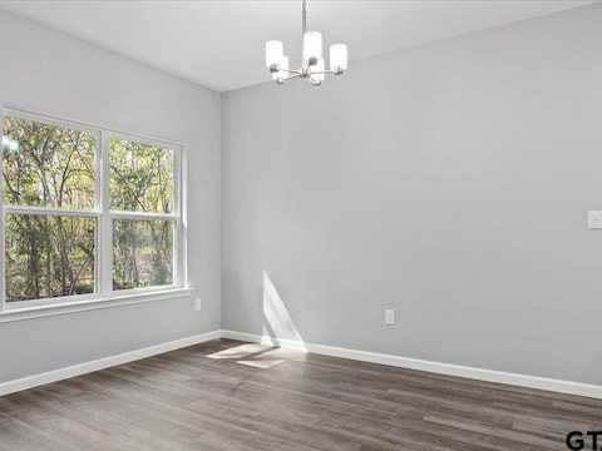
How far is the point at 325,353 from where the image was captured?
437 cm

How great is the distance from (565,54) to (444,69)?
830mm

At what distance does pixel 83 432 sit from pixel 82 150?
224cm

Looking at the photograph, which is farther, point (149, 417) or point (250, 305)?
point (250, 305)

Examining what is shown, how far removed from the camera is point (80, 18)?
10.9 ft

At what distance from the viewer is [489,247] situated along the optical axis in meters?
3.68

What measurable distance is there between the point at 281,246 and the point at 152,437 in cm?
244

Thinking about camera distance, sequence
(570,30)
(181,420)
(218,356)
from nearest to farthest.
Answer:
(181,420) → (570,30) → (218,356)

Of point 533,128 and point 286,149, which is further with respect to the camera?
point 286,149

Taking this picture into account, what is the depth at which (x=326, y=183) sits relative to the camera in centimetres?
440

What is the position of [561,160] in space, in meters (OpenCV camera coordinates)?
(1.85, -0.46, 3.43)

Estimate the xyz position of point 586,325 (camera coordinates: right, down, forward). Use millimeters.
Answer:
(1969, 691, 3350)

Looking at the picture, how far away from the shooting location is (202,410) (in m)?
2.93

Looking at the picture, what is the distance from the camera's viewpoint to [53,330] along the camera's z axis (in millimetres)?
3433

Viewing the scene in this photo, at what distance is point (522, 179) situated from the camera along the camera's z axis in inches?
140

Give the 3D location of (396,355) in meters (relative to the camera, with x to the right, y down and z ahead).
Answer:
(0.82, 1.11, 4.03)

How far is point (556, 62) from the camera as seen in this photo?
345 cm

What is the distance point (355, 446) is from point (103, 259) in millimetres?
2582

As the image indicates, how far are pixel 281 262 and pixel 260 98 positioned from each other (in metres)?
1.72

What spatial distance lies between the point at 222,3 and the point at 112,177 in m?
1.78

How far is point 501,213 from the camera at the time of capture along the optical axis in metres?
3.64

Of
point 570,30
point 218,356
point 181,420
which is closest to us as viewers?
point 181,420

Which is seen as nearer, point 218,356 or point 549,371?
point 549,371
